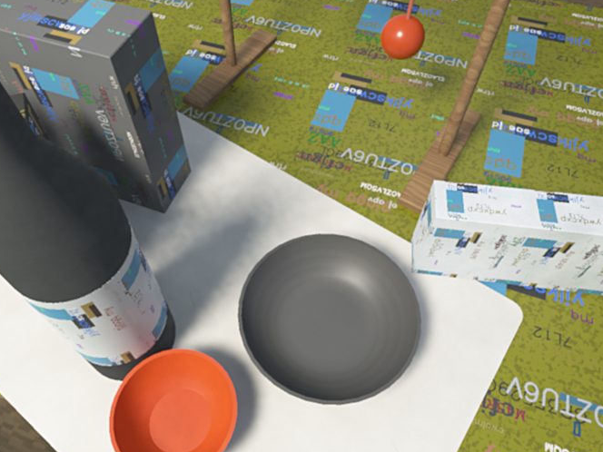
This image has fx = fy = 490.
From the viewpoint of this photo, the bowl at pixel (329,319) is 432 mm away.
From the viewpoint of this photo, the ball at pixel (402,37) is 437 mm away.
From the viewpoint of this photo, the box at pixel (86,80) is 362 mm away.
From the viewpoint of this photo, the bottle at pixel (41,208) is 231 mm away.
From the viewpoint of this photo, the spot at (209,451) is 362 mm away.
